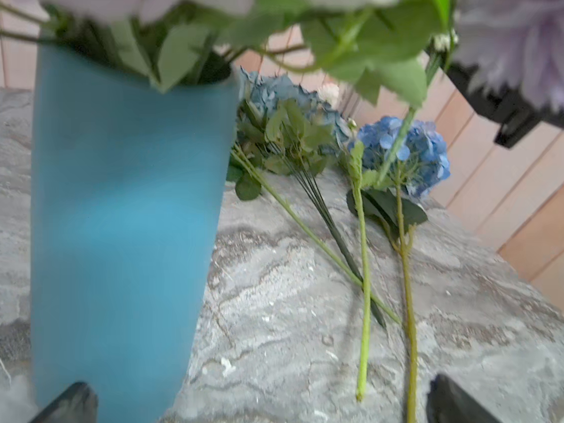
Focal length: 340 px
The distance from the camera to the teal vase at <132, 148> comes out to 11.0 cm.
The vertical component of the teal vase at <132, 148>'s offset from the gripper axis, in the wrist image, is 5.3 cm up.
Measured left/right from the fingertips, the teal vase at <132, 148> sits 3.9 cm to the left.
